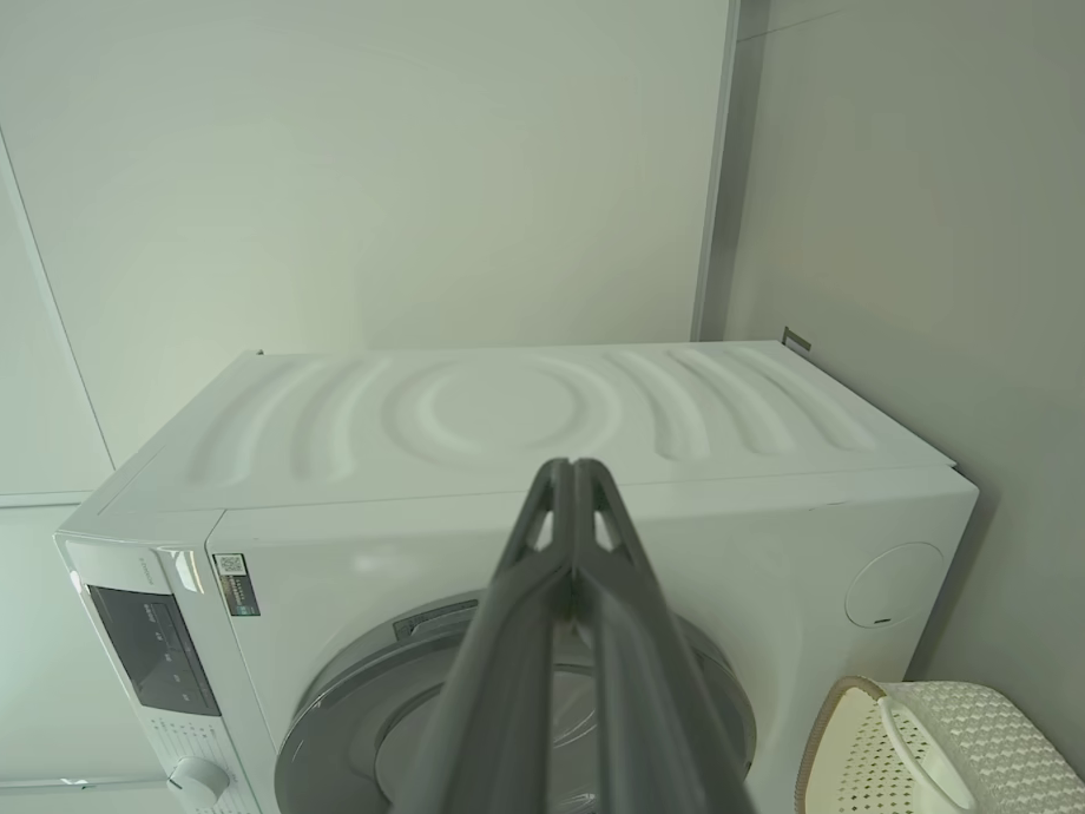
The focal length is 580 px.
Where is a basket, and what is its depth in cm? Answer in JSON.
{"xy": [977, 732], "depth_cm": 50.8}
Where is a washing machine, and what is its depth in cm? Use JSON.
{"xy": [506, 414], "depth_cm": 68.0}
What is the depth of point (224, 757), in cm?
55.7
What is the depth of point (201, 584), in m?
0.462
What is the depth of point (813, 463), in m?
0.592
